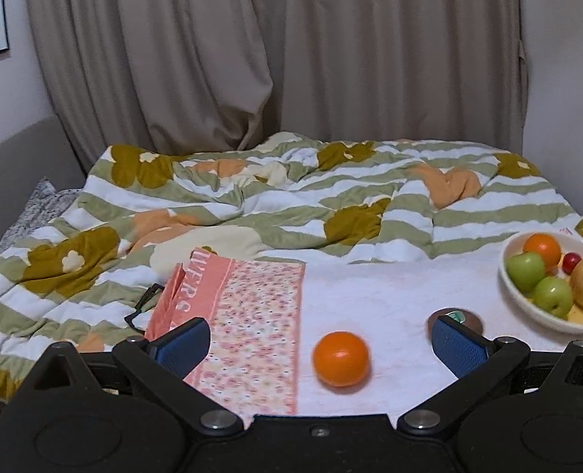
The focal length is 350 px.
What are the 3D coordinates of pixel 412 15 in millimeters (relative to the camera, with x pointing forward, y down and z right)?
(1119, -899, 466)

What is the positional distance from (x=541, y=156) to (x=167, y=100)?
1551 mm

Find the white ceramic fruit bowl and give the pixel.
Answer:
[512, 285]

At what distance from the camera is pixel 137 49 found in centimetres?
116.0

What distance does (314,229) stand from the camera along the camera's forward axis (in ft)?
2.814

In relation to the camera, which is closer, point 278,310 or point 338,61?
point 278,310

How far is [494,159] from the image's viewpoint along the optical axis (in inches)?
41.46

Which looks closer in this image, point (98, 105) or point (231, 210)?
point (231, 210)

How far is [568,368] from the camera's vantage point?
66mm

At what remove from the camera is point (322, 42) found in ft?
4.090

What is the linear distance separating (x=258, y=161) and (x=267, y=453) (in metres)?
1.215

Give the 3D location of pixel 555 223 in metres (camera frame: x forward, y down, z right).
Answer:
(0.739, -0.038, 0.715)

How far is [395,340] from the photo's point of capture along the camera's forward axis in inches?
13.96

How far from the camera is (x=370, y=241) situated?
768 mm

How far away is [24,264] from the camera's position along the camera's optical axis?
726mm

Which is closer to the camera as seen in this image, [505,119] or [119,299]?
[119,299]

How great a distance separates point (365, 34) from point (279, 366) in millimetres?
1318

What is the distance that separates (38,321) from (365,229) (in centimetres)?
86.6
